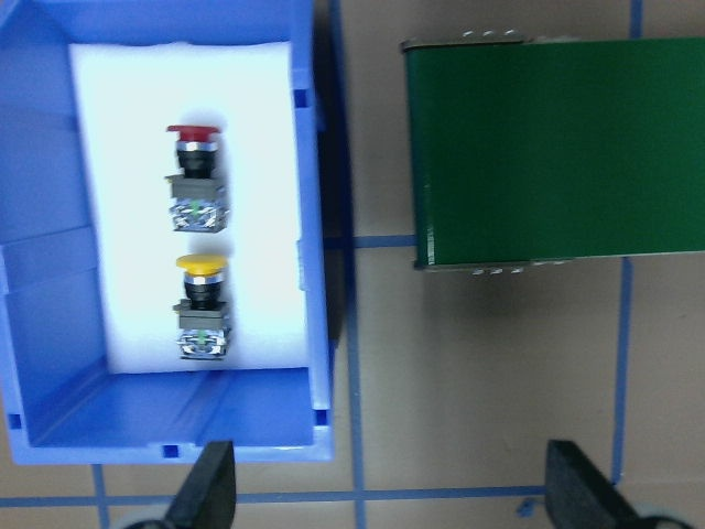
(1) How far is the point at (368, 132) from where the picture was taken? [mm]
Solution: 420 millimeters
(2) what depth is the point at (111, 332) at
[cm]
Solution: 41.5 centimeters
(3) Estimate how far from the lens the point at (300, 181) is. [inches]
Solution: 11.3 inches
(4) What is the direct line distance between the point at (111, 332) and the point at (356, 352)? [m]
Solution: 0.204 meters
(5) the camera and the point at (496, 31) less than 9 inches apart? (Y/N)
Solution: N
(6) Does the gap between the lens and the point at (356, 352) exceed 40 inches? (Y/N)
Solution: N
